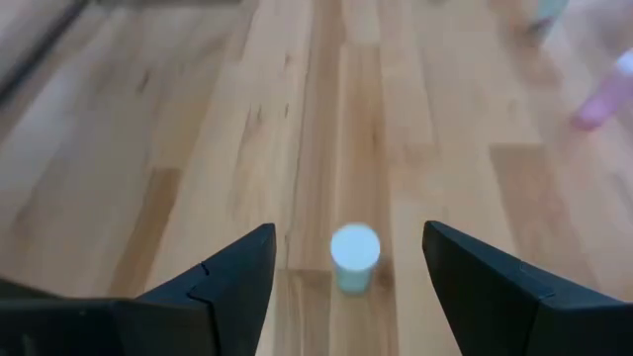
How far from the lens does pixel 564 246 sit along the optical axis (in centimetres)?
22.5

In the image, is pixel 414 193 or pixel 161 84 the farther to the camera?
pixel 161 84

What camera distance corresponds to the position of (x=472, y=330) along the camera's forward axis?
78 millimetres

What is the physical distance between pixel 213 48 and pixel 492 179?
328 mm

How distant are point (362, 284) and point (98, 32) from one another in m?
0.454

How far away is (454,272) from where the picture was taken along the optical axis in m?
0.085

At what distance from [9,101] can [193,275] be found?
42.4 centimetres

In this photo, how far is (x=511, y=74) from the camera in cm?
32.5

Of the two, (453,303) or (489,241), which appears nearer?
(453,303)

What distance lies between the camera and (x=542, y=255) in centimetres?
22.2

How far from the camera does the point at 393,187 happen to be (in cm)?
25.9

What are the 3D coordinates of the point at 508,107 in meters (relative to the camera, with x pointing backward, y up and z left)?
(-0.300, 0.070, -0.179)

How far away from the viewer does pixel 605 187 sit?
0.817ft

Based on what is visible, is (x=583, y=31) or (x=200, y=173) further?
(x=583, y=31)

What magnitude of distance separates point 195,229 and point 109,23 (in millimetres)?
348

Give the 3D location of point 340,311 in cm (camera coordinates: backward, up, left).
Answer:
(-21.0, -8.5, -1.4)

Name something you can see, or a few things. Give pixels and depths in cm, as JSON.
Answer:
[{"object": "small green medicine bottle", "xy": [355, 259], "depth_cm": 16.5}]

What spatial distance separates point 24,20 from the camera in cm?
42.6
